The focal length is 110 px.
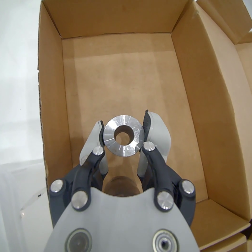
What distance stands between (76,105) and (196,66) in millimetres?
194

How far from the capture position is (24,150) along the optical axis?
164mm

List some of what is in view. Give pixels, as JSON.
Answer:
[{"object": "metal ring", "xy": [123, 136]}]

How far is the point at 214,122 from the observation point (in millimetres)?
150

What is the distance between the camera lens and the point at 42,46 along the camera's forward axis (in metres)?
0.123

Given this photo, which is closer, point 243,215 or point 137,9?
point 243,215

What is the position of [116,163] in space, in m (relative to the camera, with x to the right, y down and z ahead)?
(-0.015, 0.056, 0.171)

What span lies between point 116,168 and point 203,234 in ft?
0.424

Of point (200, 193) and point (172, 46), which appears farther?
point (172, 46)

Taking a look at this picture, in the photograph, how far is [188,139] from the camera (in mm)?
184

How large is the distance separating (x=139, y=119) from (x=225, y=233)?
174mm

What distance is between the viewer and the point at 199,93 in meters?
0.167

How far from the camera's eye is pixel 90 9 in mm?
143

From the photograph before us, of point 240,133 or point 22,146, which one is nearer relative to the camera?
point 240,133

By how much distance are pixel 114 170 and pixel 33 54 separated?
23.4 centimetres

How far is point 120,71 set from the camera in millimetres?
186

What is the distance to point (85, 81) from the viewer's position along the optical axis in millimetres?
179

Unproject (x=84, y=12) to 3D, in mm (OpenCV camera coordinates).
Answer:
(-60, -161, 145)
